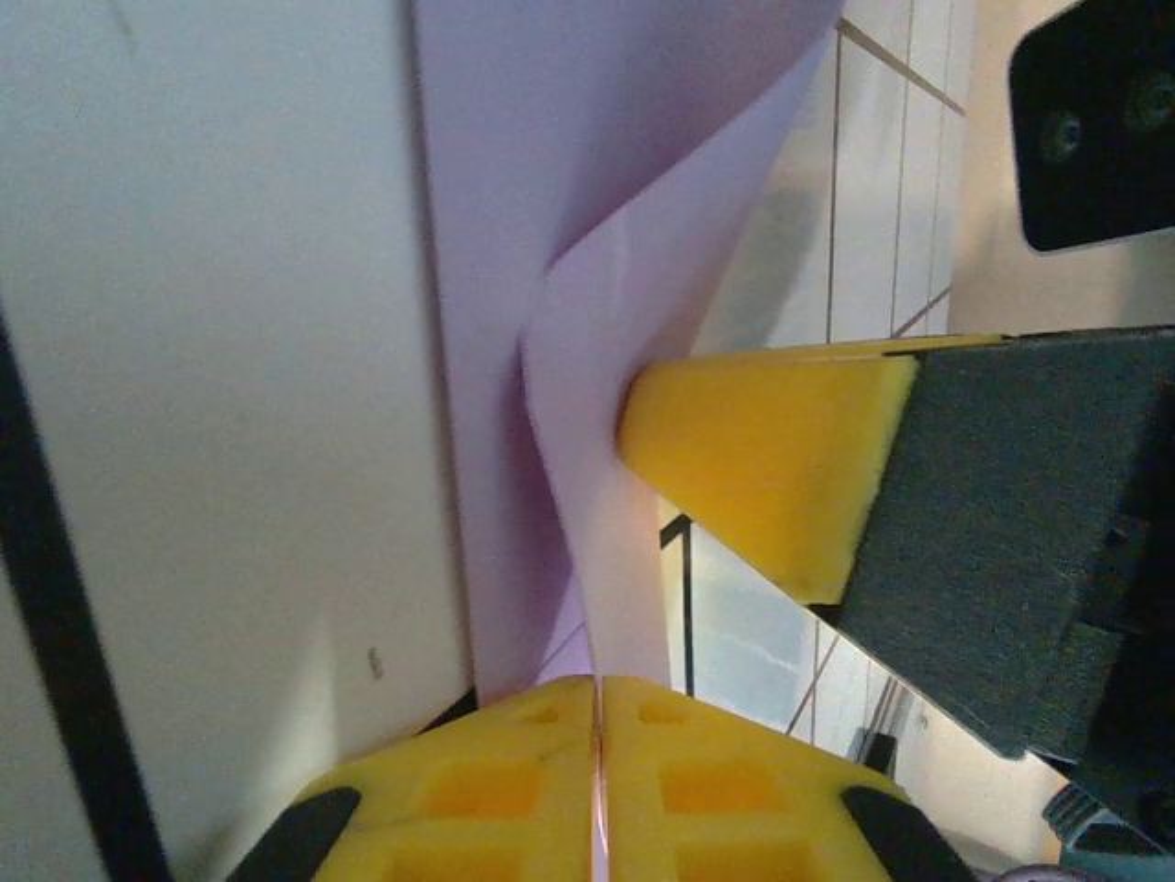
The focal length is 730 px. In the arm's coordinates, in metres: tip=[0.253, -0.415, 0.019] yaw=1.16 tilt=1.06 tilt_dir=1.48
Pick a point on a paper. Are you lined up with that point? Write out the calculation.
Paper: at (560, 105)
Where the gripper would land if lowered straight down: (529, 689)
Error right in the picture ≈ 0.008 m
Error up in the picture ≈ 0.076 m
Picture right, in the arm's axes = (cos(yaw), sin(yaw)) = (cos(1.16), sin(1.16)) = (0.399, 0.917)
Picture up, in the arm's axes = (-sin(yaw), cos(yaw)) = (-0.917, 0.399)
Move = error right × picture right + error up × picture up = 0.008 × (0.399, 0.917) + 0.076 × (-0.917, 0.399) = (-0.067, 0.038) m
New position = tip + move = (0.253, -0.415) + (-0.067, 0.038) = (0.186, -0.377) m
Length of the move = √((-0.067)² + 0.038²) = 0.077 m
Lined up (within 0.02 m)? 0.077 ≥ 0.02, so no
